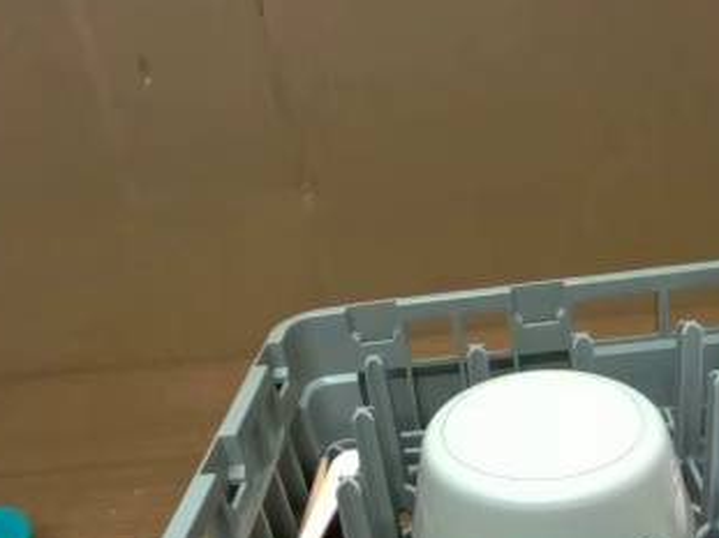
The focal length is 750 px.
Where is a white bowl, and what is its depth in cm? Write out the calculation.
Pixel: (546, 472)
Opposite edges: (417, 492), (683, 492)
Size in the image = 683 - 417 = 266 px
True size ~ 10.2 cm
Distance from the camera = focal length * true size / size in the image = 750 * 10.2 / 266 = 28.8 cm
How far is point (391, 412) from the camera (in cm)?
41.9
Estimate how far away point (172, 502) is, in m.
0.47
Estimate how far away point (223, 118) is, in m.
0.57
